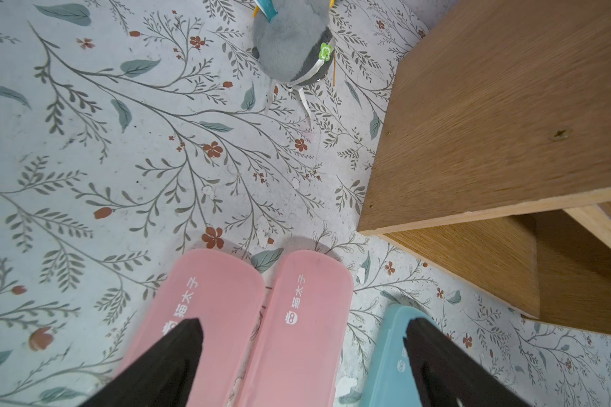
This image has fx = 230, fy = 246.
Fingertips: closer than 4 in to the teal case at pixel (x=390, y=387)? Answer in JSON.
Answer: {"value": false}
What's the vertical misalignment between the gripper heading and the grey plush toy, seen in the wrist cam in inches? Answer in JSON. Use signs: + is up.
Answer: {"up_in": 4.3}
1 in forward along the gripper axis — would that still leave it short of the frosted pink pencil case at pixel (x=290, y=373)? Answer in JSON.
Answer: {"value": true}
